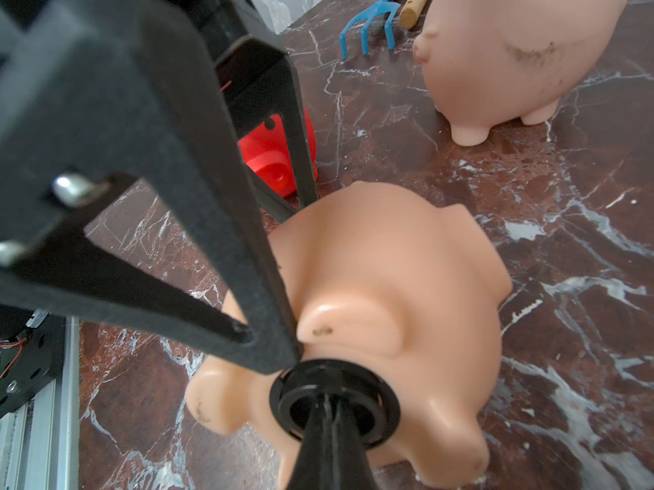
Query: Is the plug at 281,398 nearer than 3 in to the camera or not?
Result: no
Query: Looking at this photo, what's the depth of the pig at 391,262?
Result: about 81 mm
